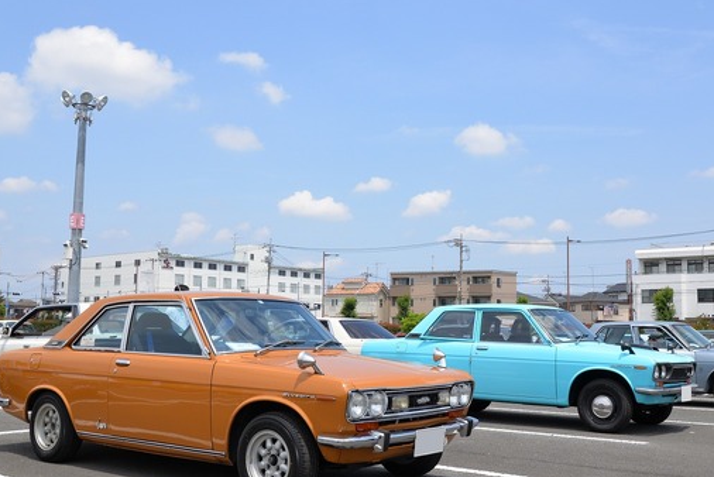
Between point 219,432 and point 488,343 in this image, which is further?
point 488,343

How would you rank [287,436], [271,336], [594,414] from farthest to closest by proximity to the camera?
1. [594,414]
2. [271,336]
3. [287,436]

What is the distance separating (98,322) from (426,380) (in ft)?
10.6

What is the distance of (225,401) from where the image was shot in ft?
20.3

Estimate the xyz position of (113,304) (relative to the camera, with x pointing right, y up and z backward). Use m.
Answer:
(-2.24, -0.60, -7.55)

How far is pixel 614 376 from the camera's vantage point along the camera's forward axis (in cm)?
1043

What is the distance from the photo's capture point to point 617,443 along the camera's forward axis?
9.41 m

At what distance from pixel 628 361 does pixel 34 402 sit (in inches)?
275

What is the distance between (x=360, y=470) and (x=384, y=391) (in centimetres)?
182

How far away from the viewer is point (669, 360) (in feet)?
34.4

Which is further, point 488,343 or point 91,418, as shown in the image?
point 488,343

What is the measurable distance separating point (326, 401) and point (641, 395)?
596 cm

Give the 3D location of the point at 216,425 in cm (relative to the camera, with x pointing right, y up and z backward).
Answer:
(-107, -143, -624)

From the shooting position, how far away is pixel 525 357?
1086 cm

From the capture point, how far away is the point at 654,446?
927cm

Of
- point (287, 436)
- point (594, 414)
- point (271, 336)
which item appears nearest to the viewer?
point (287, 436)

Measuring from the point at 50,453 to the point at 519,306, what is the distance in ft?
21.1

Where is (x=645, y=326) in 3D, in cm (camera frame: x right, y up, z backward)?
(532, -163, -1488)

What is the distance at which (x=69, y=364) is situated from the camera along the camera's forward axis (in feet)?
24.5

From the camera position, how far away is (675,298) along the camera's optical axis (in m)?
70.6

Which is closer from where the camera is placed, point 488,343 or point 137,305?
point 137,305

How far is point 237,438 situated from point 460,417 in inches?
71.2

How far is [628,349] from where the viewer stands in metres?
10.6
